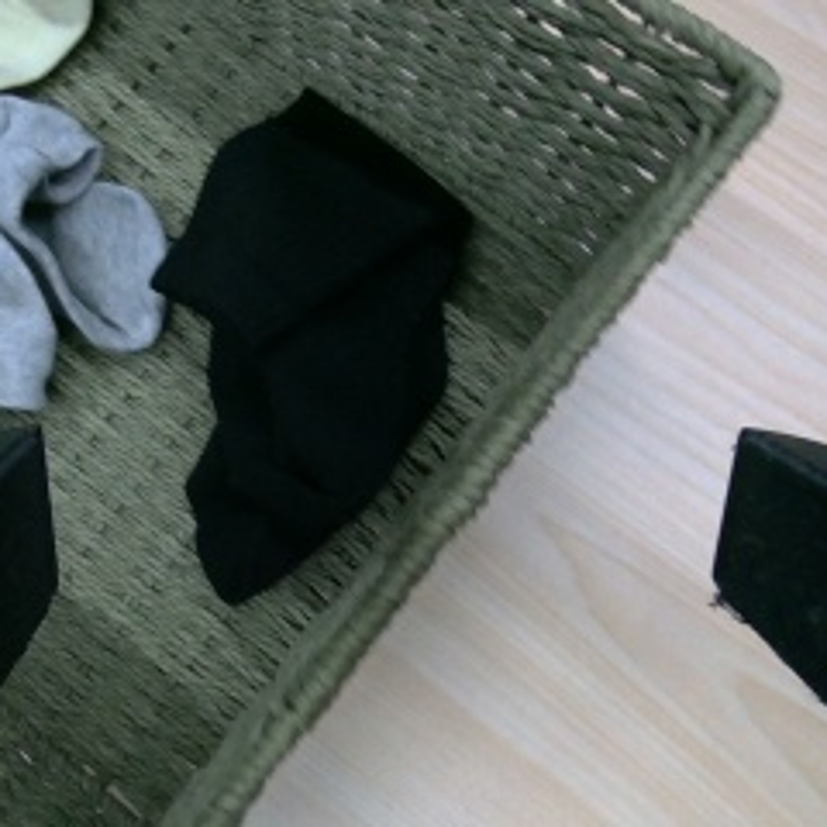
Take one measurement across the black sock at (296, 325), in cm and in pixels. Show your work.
Actual span ≈ 15.1 cm
Endpoints: (190, 497), (403, 155)
Span in the image = √((403 - 190)² + (497 - 155)²) = 403 px
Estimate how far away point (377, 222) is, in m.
0.25
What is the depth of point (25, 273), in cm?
25.2
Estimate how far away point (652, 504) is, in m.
0.27
